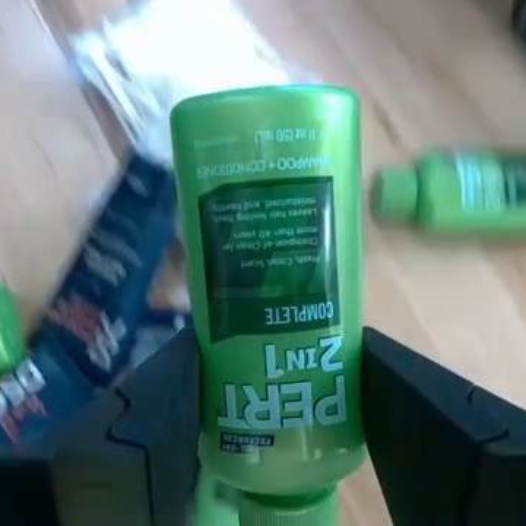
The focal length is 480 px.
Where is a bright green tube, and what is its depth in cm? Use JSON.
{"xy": [266, 249], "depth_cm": 8.3}
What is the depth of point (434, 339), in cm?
21.1
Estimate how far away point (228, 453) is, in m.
0.09
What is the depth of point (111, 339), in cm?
19.8
